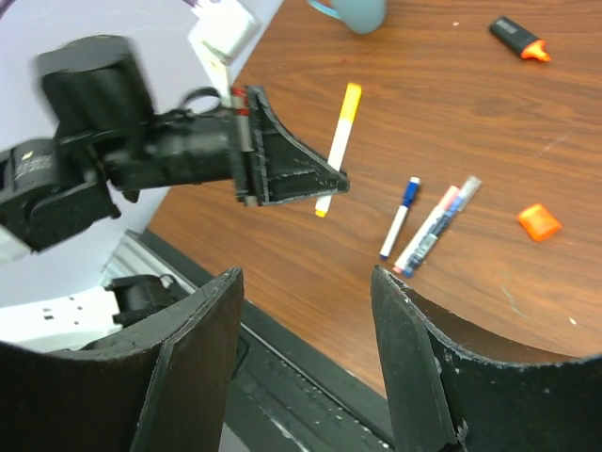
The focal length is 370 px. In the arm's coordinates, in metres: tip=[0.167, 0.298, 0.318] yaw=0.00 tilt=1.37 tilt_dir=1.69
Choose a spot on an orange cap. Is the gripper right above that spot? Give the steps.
Orange cap: pixel (538, 221)
Going straight down, the gripper lands at: (446, 360)
Gap right in the image ≈ 0.115 m
Gap up in the image ≈ 0.126 m
Image right, in the arm's axes = (cos(yaw), sin(yaw)) = (cos(0.00), sin(0.00)) = (1.000, 0.000)
Image up, in the arm's axes = (-sin(yaw), cos(yaw)) = (0.000, 1.000)
Move = gap right × image right + gap up × image up = 0.115 × (1.000, 0.000) + 0.126 × (0.000, 1.000) = (0.115, 0.126) m
Goal = tip + move = (0.167, 0.298) + (0.115, 0.126) = (0.282, 0.424) m
Length of the move = √(0.115² + 0.126²) = 0.171 m
Lined up (within 0.02 m)? 0.171 ≥ 0.02, so no
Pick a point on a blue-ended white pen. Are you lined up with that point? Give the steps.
Blue-ended white pen: pixel (412, 187)
Going straight down, the gripper lands at: (446, 360)
Gap right in the image ≈ -0.006 m
Gap up in the image ≈ 0.201 m
Image right, in the arm's axes = (cos(yaw), sin(yaw)) = (cos(0.00), sin(0.00)) = (1.000, 0.000)
Image up, in the arm's axes = (-sin(yaw), cos(yaw)) = (0.000, 1.000)
Move = gap right × image right + gap up × image up = -0.006 × (1.000, 0.000) + 0.201 × (0.000, 1.000) = (-0.006, 0.201) m
Goal = tip + move = (0.167, 0.298) + (-0.006, 0.201) = (0.161, 0.499) m
Length of the move = √((-0.006)² + 0.201²) = 0.201 m
Lined up (within 0.02 m)? 0.201 ≥ 0.02, so no
